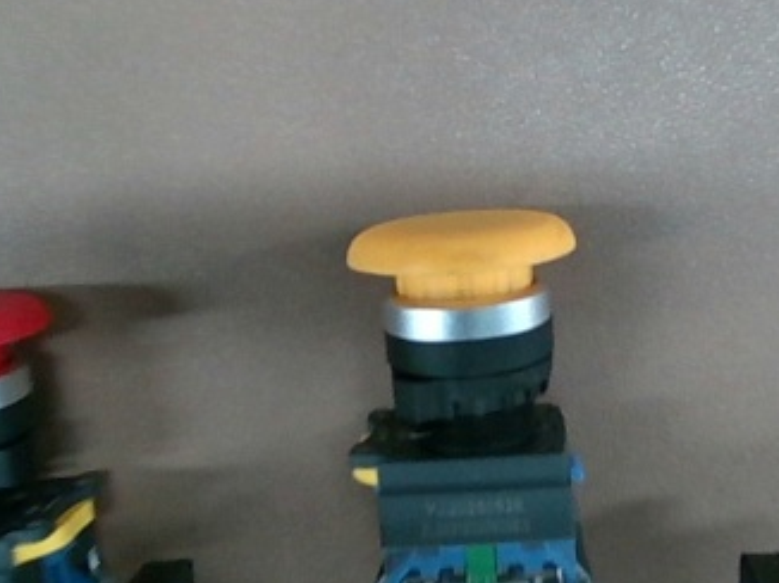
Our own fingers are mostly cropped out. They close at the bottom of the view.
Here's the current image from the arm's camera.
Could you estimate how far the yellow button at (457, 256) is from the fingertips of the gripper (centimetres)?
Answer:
5.7 centimetres.
